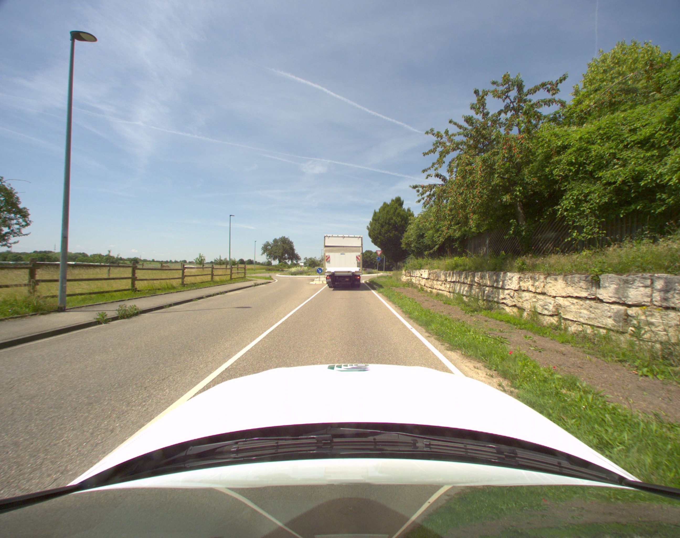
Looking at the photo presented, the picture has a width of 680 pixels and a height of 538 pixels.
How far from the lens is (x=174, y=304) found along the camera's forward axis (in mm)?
10136

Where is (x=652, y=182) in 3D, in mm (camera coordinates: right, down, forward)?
(6541, -1773, 5404)

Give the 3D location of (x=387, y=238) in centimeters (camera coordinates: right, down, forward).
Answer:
(540, -367, 3236)

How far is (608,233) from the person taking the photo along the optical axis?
693 centimetres

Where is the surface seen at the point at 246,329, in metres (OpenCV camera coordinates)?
(-2.38, 1.48, 6.16)

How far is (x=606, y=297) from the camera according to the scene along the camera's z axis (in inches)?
193

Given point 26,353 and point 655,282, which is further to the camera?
point 26,353

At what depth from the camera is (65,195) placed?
24.3 feet

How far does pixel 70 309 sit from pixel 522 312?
13198 mm

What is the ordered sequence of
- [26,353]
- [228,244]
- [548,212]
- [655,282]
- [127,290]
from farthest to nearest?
[228,244]
[127,290]
[548,212]
[26,353]
[655,282]

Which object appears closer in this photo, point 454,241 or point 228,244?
point 454,241

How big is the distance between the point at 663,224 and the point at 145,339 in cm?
1158

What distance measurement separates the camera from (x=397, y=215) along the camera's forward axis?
32.0 m

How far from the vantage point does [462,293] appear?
421 inches

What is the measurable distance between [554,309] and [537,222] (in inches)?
128

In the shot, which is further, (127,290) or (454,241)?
(454,241)

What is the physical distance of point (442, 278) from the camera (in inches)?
522

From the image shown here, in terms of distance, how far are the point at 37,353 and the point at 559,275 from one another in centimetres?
1058

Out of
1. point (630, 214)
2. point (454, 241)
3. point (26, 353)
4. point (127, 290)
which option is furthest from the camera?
point (454, 241)

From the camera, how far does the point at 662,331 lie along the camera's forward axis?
3911 millimetres

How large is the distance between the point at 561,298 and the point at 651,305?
176 centimetres

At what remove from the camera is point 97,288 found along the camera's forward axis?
386 inches

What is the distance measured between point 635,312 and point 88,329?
1129cm
